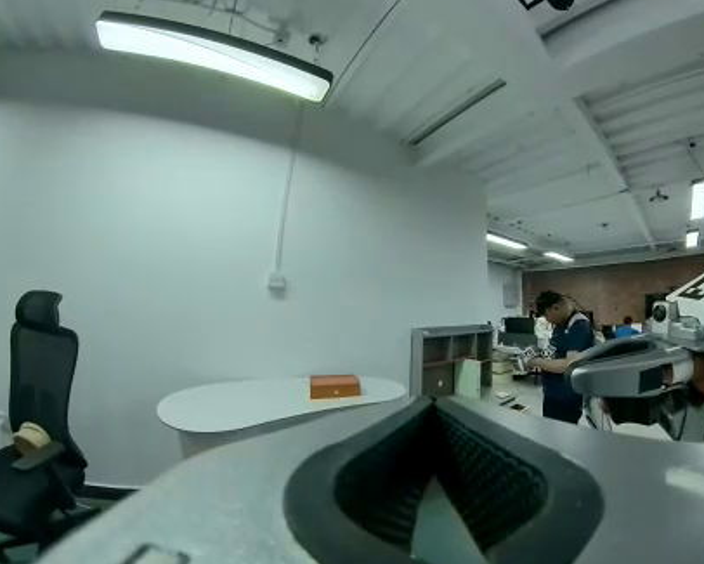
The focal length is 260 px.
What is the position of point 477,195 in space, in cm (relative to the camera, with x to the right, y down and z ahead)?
(127.0, -91.7, 241.4)

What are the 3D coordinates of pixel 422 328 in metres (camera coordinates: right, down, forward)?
(0.534, 0.370, 1.971)

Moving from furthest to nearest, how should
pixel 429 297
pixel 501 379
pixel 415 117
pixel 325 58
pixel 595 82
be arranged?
pixel 501 379 → pixel 429 297 → pixel 415 117 → pixel 325 58 → pixel 595 82

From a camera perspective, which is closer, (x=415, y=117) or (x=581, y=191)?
(x=415, y=117)

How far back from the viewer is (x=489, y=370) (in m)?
2.182

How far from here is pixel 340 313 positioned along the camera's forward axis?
1.772 m

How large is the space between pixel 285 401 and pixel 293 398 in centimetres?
5.6

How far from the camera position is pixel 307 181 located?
5.595 feet

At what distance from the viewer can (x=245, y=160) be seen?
5.071 ft

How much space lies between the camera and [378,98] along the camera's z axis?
1.581 meters

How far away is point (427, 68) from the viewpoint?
124.4 cm

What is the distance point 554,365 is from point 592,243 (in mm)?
4261

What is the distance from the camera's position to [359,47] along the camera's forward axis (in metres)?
1.183

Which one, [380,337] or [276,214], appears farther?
[380,337]

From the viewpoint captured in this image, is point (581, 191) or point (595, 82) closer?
point (595, 82)

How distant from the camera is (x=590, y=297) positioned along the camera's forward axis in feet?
12.630

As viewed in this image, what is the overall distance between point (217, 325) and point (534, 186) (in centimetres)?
318.6

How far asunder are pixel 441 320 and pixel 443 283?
318 mm

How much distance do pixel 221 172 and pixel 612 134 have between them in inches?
112.04

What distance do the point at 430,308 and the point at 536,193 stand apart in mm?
2023

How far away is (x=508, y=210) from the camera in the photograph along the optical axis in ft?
10.434

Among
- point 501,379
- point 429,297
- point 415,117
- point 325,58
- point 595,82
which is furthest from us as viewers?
point 501,379

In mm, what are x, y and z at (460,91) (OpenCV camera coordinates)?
(634, -1252, 1361)
